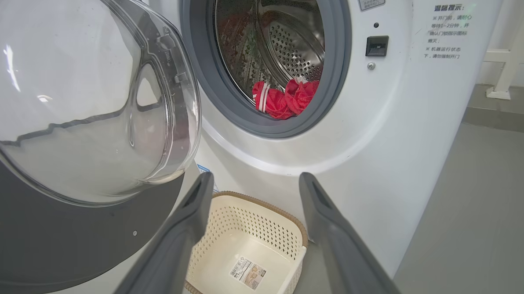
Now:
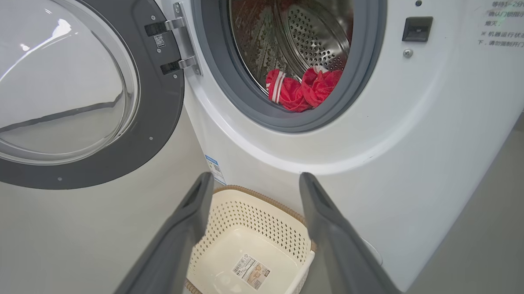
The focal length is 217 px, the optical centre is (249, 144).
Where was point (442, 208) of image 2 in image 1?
[412, 196]
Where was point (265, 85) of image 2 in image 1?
[252, 96]
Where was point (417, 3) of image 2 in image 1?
[375, 25]
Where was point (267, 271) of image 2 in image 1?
[263, 271]
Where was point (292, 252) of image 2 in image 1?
[285, 252]
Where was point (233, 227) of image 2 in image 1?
[228, 232]
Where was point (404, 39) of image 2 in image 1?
[367, 55]
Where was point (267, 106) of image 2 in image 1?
[254, 115]
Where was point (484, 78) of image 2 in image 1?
[431, 84]
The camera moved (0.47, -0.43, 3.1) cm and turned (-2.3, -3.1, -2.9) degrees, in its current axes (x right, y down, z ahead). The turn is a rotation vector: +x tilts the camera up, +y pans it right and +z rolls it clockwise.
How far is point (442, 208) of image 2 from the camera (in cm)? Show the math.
Same point in image 1: (412, 196)
Lens distortion: too large to triangulate
Estimated depth ≈ 24.6 cm
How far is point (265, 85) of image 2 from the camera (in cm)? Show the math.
Same point in image 1: (252, 96)
Lens distortion: small
Without the rotation = (252, 96) rotated by (2.3, 3.1, 2.9) degrees = (267, 87)
Disparity in x = 267 - 265 = 2 px, too small to triangulate
Estimated depth ≈ 48.6 cm
